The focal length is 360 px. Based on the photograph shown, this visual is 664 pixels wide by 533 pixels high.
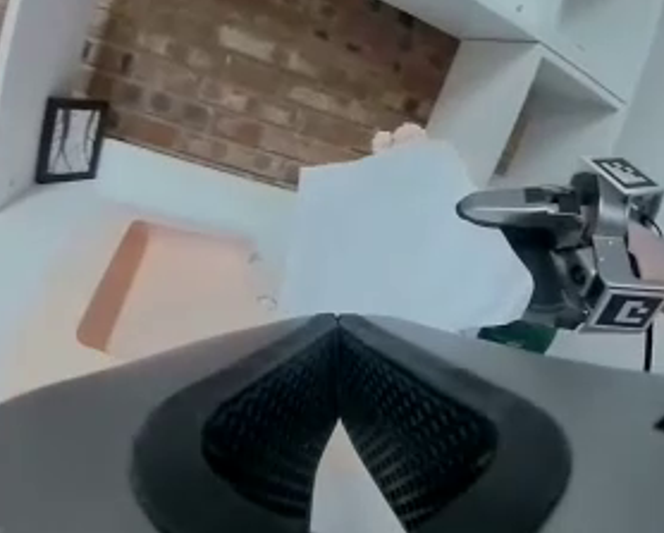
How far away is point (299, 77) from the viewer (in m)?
0.668

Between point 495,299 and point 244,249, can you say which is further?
point 244,249

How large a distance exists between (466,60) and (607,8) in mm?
380

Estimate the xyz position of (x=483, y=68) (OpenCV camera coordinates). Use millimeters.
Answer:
(281, -344, 551)

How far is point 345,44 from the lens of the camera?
0.644 meters

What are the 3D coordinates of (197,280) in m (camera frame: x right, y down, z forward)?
(-0.193, 0.026, 0.521)

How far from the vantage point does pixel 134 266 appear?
0.481 meters

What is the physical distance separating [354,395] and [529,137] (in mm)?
875

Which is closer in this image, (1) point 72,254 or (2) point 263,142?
(1) point 72,254

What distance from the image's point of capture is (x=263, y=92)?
66.9 centimetres

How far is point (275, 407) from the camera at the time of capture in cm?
9.1

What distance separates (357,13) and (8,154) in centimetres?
67.7

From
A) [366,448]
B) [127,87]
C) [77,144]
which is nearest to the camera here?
[366,448]

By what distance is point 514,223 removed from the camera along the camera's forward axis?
295 mm

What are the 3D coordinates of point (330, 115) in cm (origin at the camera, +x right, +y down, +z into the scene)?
(-0.4, -32.1, 73.0)

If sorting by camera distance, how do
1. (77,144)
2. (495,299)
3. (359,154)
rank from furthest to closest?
(359,154), (77,144), (495,299)

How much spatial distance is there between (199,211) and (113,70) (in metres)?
0.336

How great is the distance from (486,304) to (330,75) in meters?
0.602

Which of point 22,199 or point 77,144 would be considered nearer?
point 22,199

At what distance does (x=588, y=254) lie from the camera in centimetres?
25.7

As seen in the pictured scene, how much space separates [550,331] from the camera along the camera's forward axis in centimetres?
63.4

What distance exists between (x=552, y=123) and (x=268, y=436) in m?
0.876

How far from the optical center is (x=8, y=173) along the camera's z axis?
417 mm
